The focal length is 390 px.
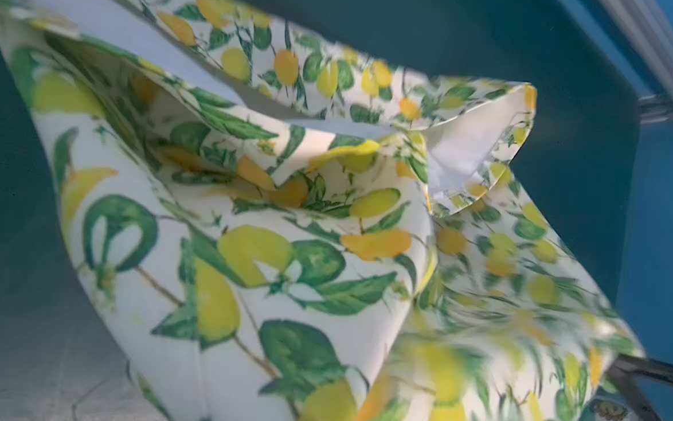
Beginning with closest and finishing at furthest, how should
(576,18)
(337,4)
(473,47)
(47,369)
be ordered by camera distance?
(47,369)
(337,4)
(473,47)
(576,18)

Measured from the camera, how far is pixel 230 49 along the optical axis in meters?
0.255

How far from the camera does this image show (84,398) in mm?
224

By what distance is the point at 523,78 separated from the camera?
19.22 inches

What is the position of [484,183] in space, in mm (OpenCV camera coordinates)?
(124, -21, 332)

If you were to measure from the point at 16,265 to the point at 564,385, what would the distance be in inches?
11.84

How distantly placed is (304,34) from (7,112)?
20.1 cm

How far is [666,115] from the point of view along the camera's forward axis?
0.694 metres

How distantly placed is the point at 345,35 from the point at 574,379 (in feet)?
0.909

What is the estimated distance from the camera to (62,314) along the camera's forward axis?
0.708 feet

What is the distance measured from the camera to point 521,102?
0.344 m

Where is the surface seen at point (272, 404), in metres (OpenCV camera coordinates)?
(-0.014, 0.040, 0.085)

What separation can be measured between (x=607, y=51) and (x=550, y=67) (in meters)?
0.177

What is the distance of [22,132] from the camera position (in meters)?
0.201

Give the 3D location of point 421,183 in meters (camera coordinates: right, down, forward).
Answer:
(0.039, -0.011, 0.182)

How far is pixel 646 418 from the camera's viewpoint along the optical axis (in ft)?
0.881

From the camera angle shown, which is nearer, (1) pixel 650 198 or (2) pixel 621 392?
(2) pixel 621 392

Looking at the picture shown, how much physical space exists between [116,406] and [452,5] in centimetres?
44.2

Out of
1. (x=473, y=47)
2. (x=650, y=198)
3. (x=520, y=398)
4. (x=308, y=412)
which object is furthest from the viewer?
(x=650, y=198)

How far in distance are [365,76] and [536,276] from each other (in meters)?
0.196

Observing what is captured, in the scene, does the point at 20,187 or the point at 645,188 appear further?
the point at 645,188

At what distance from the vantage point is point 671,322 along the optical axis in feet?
2.094

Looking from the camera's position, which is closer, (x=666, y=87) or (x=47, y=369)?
(x=47, y=369)
